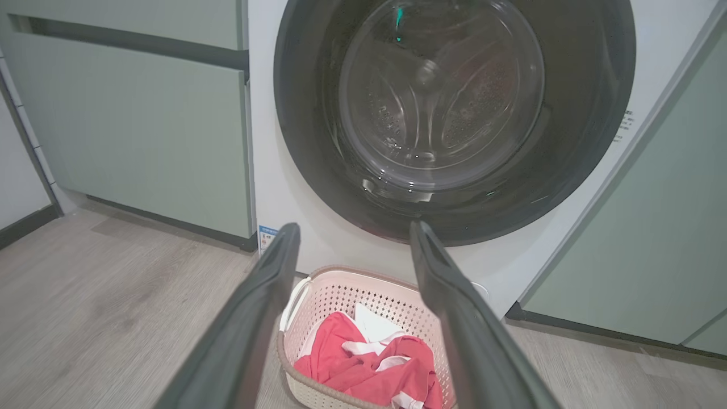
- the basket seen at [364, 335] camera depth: 22.7 inches
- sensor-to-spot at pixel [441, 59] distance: 16.4 inches
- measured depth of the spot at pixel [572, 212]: 18.8 inches
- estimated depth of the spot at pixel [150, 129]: 22.5 inches
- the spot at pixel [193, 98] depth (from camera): 20.2 inches
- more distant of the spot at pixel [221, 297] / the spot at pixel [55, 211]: The spot at pixel [55, 211]
